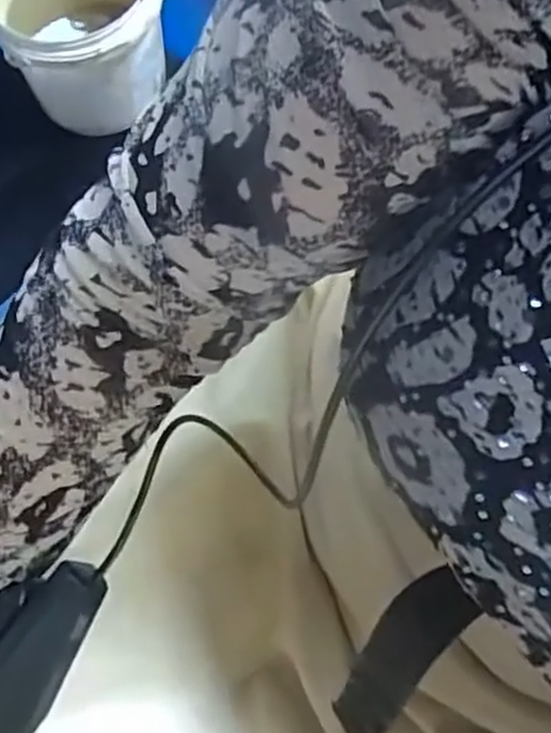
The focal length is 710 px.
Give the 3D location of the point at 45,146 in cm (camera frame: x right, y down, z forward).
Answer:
(-24.2, -23.2, 70.0)

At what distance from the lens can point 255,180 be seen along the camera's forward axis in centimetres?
20.1

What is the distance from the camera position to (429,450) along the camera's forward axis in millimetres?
221

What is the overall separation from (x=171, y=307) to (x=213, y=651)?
0.270 metres

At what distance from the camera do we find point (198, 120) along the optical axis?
0.663ft

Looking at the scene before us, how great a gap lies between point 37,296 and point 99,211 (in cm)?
4.0

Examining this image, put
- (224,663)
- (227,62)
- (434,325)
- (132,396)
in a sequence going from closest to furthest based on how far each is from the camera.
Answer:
(227,62) < (434,325) < (132,396) < (224,663)

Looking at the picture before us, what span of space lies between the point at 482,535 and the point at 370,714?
0.163 metres

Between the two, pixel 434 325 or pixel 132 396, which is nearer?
pixel 434 325

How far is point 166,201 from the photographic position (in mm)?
218

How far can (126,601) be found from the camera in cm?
38.4

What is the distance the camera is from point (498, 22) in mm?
164

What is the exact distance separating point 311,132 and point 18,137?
1.985ft

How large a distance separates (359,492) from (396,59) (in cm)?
24.6

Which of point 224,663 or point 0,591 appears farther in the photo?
point 224,663

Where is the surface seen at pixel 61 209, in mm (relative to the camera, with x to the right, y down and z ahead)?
(-222, -163, 697)

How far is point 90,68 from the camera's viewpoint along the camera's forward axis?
57.4cm

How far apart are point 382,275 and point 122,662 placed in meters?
0.282

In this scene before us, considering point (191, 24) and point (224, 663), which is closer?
point (224, 663)

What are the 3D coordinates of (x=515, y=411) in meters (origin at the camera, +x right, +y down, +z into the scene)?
(0.062, 0.011, 0.200)

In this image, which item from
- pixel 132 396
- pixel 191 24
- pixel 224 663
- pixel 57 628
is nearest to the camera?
pixel 132 396

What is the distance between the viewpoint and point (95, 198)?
0.799 feet

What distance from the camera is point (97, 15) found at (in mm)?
706
